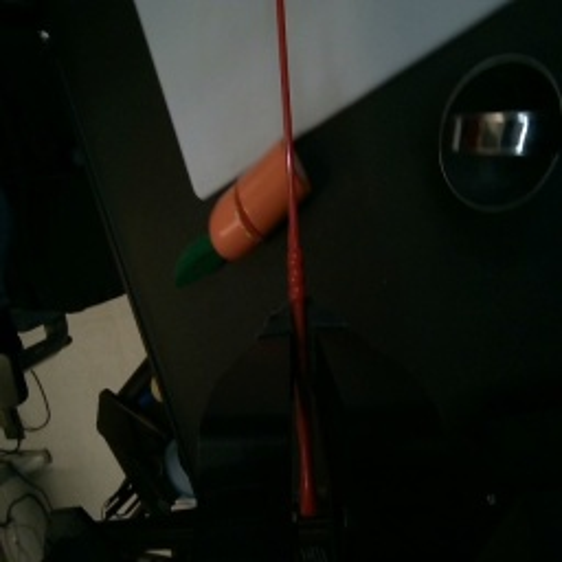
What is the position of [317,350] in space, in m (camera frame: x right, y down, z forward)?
(0.010, 0.016, 0.106)

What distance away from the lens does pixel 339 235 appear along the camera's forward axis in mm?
240

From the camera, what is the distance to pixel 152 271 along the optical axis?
1.024 ft

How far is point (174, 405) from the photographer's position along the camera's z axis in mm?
332

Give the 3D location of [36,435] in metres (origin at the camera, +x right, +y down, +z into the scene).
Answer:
(-1.269, 0.592, 1.744)

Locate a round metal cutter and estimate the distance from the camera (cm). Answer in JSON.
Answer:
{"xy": [495, 139], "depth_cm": 16.1}

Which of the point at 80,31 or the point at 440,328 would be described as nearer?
the point at 440,328

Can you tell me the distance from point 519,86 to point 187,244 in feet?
0.779

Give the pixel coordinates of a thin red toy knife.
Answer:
(295, 273)

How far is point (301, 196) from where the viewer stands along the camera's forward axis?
215 mm

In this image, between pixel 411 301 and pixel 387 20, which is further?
pixel 411 301

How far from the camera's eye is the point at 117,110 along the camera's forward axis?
0.293 metres

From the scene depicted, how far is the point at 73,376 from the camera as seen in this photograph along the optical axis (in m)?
1.535

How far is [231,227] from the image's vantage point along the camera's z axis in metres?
0.221

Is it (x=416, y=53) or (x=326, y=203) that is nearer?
(x=416, y=53)

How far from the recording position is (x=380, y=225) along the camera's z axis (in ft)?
0.748

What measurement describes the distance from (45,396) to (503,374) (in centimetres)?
195.8

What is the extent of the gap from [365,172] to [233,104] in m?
0.103

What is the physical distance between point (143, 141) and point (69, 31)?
0.334 feet
